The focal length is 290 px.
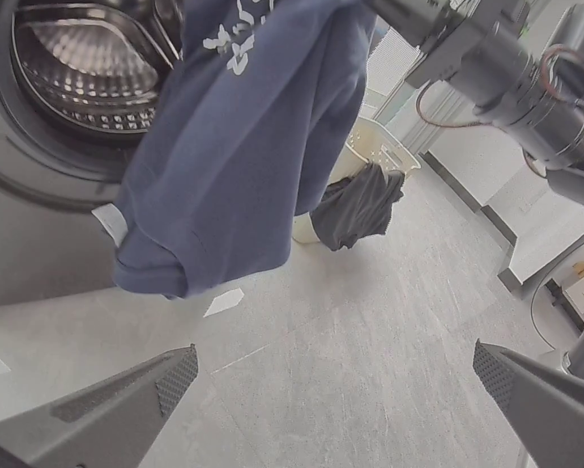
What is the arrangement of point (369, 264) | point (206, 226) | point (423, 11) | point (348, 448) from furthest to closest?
point (369, 264), point (348, 448), point (206, 226), point (423, 11)

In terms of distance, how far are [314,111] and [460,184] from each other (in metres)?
2.451

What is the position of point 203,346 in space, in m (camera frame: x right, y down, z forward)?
(-0.180, 0.227, 0.573)

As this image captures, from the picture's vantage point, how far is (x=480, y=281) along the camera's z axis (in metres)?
1.393

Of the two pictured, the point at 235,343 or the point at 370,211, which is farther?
the point at 370,211

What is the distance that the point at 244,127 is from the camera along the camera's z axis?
17.0 cm

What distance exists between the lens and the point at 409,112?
69.13 inches

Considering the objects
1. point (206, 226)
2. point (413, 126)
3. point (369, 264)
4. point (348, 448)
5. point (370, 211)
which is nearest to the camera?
point (206, 226)

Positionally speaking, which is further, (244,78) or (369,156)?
(369,156)

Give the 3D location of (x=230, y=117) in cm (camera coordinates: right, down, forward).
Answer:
(-3.7, -6.7, 16.2)

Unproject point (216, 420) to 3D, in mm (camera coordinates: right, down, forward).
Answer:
(-143, 338, 491)

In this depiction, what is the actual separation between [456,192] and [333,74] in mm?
2478

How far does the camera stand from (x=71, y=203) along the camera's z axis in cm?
33.7

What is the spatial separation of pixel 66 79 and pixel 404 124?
1890mm

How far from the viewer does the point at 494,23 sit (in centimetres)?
12.3

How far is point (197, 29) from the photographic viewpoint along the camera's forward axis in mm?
173

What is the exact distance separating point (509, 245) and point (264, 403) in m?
2.462

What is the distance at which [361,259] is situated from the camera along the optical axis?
3.313ft

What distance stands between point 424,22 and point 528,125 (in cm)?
10.3

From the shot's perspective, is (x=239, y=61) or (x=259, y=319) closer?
(x=239, y=61)

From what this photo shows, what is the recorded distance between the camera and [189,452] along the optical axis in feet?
1.415

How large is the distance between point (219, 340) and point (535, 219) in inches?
100.87

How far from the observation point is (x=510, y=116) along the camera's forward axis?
0.519 ft
